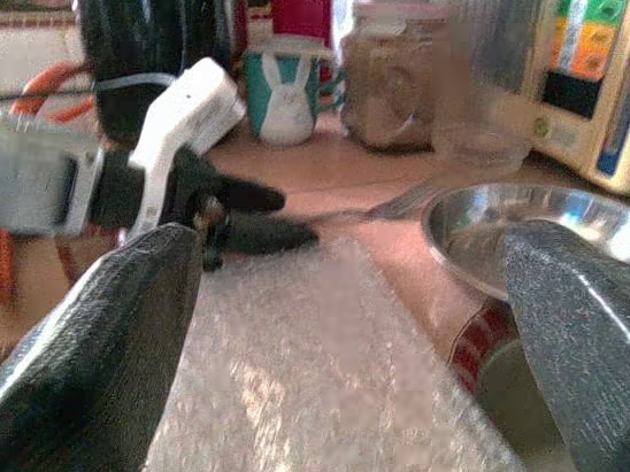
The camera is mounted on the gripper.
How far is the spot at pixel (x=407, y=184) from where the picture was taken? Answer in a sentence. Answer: Measured from the camera, the spot at pixel (x=407, y=184) is 416 millimetres away.
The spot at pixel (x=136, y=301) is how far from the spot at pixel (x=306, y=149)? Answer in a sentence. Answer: distance from the spot at pixel (x=306, y=149) to the spot at pixel (x=136, y=301) is roughly 434 millimetres
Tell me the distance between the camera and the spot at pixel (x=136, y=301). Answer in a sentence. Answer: The spot at pixel (x=136, y=301) lies at roughly 67 millimetres from the camera.
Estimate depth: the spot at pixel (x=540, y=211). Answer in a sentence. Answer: The spot at pixel (x=540, y=211) lies at roughly 330 millimetres from the camera.
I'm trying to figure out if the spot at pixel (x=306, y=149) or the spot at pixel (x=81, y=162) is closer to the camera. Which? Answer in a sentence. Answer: Of the spot at pixel (x=306, y=149) and the spot at pixel (x=81, y=162), the lower depth value goes to the spot at pixel (x=81, y=162).
